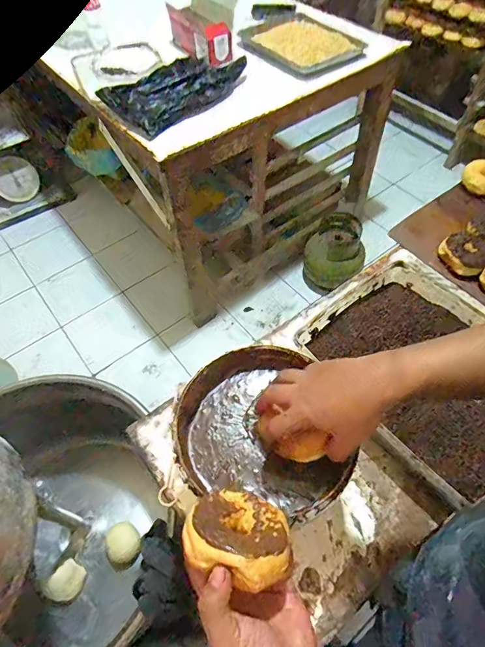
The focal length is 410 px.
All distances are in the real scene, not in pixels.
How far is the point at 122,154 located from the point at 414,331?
1075 millimetres

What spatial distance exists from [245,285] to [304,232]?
0.346m

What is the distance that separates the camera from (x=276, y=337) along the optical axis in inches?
29.54

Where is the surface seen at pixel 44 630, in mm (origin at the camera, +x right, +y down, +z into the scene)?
(-407, 629, 839)

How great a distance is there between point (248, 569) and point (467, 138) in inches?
103.97

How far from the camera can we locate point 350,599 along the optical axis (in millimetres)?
536

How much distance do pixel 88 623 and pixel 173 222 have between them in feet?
3.577

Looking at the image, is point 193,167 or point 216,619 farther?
point 193,167

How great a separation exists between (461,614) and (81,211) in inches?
107.03

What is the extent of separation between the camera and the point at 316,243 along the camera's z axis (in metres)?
1.801

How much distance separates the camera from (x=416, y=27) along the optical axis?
2.245 meters

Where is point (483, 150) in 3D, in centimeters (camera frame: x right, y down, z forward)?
(134.8, -96.9, 228.8)

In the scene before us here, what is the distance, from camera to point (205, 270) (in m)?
1.703

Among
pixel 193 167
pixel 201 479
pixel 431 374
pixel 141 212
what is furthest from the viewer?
pixel 141 212

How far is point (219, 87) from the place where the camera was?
1.256 m

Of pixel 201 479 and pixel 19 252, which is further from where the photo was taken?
pixel 19 252

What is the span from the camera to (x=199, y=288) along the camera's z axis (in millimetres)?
1718

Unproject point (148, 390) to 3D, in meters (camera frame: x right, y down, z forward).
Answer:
(-0.387, 0.277, 1.692)

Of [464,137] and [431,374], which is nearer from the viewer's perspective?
[431,374]

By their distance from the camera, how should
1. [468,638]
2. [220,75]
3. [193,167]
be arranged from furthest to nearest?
[193,167], [220,75], [468,638]

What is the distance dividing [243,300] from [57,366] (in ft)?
2.770

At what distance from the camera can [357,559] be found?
56.0 centimetres

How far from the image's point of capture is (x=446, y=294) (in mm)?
746
